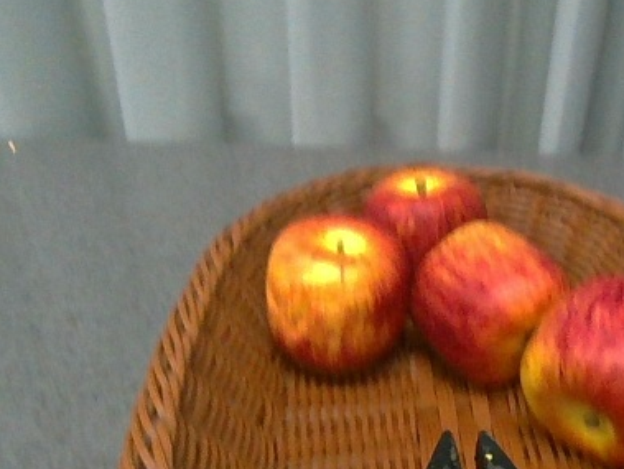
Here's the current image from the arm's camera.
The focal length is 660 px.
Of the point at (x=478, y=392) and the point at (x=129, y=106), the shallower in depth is the point at (x=478, y=392).
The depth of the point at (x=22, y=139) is 0.698 m.
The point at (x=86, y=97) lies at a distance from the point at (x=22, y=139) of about 0.075 m.
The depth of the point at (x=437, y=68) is 0.633 m.
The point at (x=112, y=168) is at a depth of 0.616 m.
